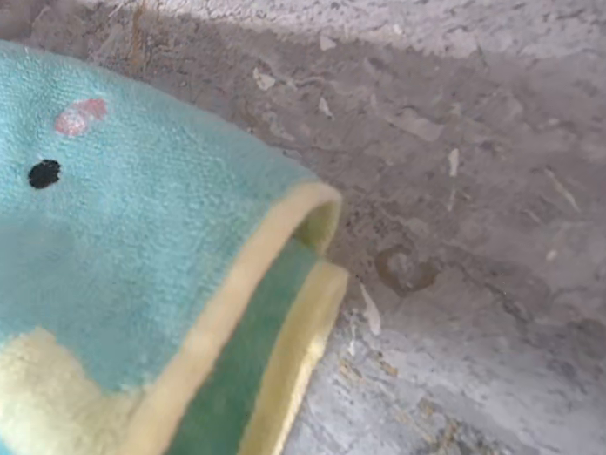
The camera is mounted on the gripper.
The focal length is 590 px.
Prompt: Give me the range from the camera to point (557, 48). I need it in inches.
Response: 6.8

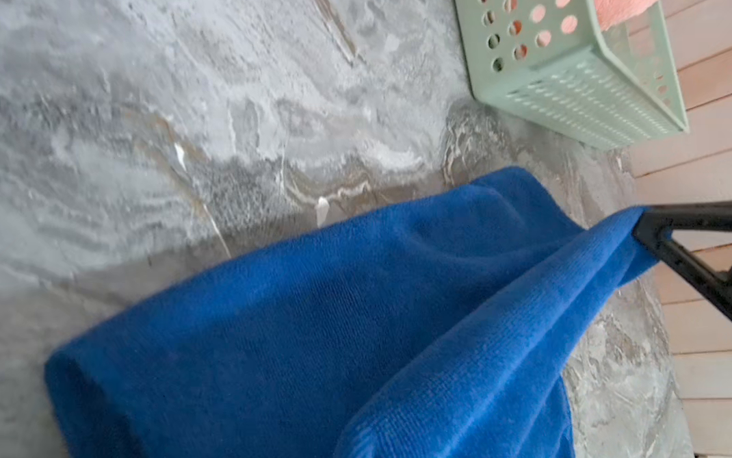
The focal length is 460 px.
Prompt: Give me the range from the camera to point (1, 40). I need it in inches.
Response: 4.8

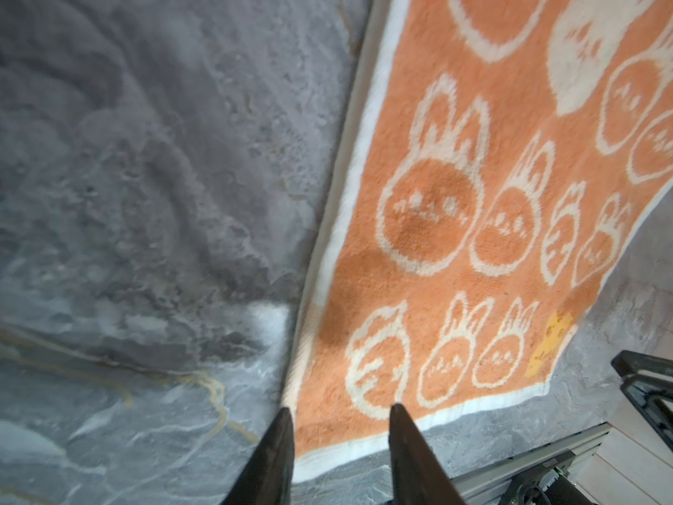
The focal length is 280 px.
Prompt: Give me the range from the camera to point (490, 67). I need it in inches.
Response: 4.0

